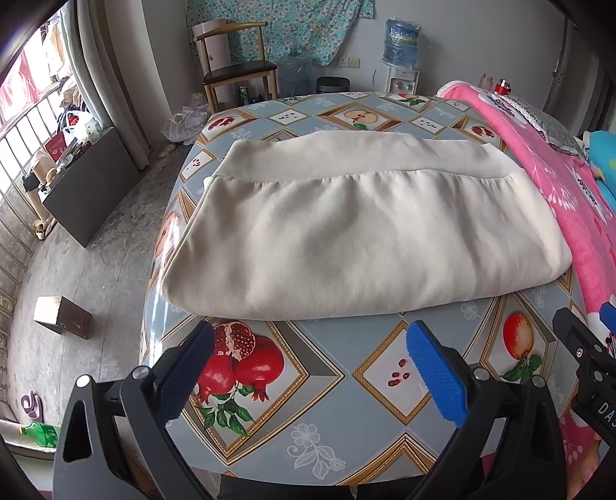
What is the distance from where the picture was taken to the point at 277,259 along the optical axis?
17.8 cm

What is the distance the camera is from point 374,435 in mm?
134

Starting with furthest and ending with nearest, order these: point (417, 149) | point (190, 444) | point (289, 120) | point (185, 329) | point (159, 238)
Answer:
point (289, 120), point (159, 238), point (417, 149), point (185, 329), point (190, 444)

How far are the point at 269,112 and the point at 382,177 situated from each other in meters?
0.345

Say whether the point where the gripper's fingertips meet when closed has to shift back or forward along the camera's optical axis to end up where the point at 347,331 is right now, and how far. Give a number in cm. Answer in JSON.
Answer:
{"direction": "forward", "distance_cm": 5.1}

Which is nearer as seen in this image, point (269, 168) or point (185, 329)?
point (185, 329)

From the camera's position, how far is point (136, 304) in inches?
27.85

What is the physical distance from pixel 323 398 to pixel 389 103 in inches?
22.47

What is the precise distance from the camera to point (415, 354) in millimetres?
97

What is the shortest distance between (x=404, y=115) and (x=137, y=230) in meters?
1.130

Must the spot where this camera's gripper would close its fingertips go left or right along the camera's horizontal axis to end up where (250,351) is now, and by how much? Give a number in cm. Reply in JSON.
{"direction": "left", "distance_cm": 4.6}

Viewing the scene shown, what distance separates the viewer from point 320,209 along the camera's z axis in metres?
0.200

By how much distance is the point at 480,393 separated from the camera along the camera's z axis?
0.053m

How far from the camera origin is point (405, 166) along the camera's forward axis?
0.229 meters

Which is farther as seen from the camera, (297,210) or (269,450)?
(297,210)

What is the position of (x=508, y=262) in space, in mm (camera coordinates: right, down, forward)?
(190, 3, 165)

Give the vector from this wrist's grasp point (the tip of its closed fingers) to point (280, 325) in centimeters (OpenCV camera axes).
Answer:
(-2.3, 2.0, 5.8)

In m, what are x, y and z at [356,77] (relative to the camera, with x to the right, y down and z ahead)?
(0.377, -1.429, 1.430)

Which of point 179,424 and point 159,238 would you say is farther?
point 159,238

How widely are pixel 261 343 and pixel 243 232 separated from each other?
94 mm

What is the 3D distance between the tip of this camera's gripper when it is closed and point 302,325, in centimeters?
6.0

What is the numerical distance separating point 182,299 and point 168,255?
10.8 cm

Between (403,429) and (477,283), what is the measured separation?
0.429 feet

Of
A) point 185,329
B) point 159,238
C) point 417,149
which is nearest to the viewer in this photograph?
point 185,329

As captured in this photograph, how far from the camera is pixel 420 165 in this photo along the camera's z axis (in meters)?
0.231

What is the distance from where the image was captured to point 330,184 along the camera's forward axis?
0.217m

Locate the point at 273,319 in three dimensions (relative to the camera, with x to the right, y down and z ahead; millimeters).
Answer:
(-27, 46, 176)
